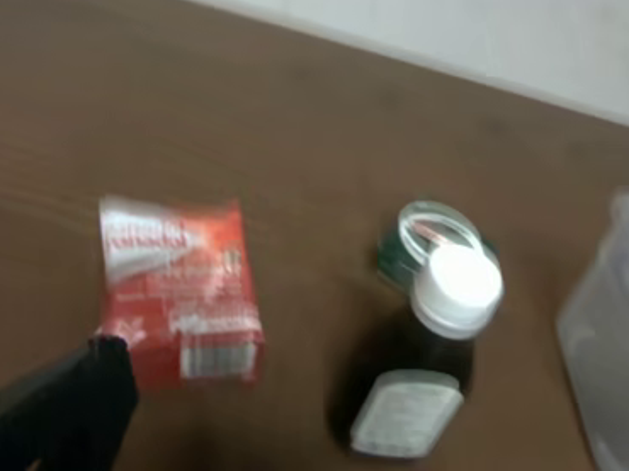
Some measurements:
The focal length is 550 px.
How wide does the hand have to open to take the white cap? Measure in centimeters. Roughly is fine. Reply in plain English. In reality, the white cap is 3 centimetres wide.
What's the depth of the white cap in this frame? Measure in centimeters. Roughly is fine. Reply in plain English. From the viewpoint of this photo, the white cap is 20 centimetres away.
